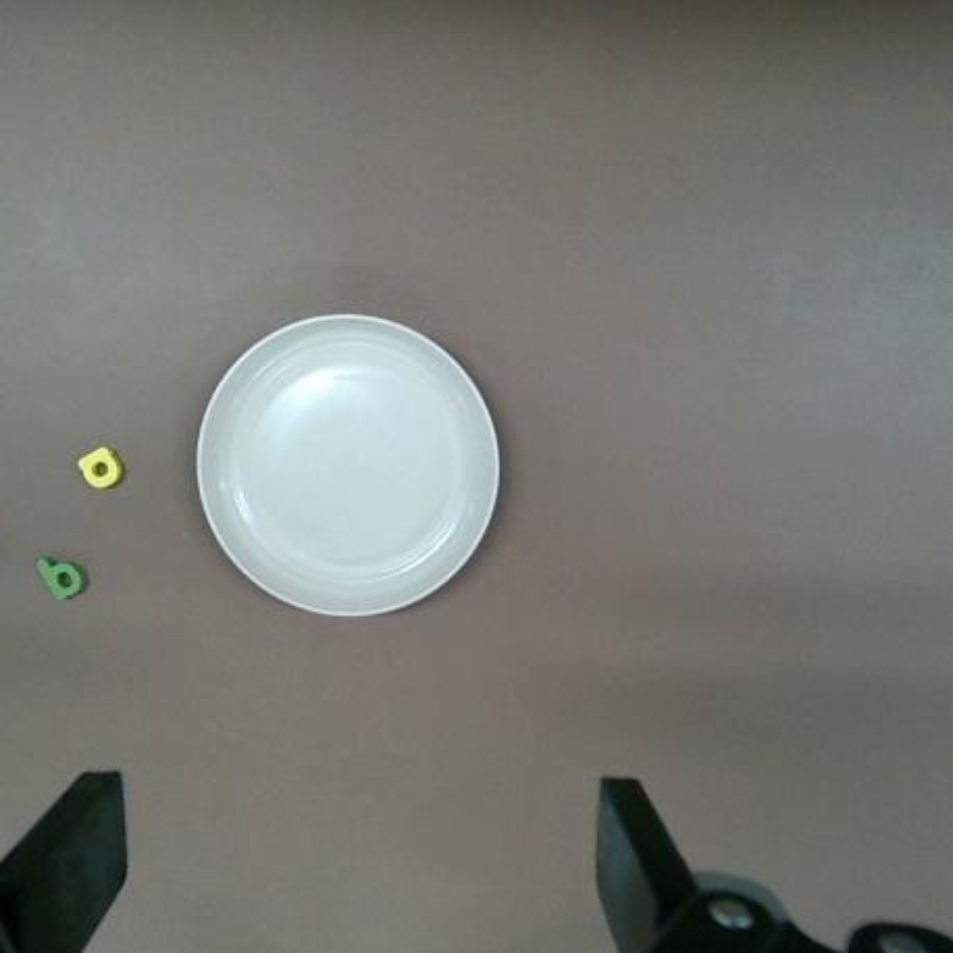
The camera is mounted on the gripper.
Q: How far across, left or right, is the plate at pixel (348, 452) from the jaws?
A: 1.4 in left or so.
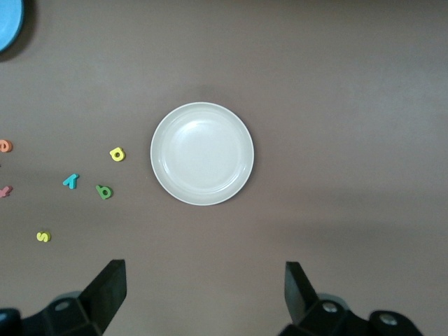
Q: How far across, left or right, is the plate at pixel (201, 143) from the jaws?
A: 1.3 in left or so.
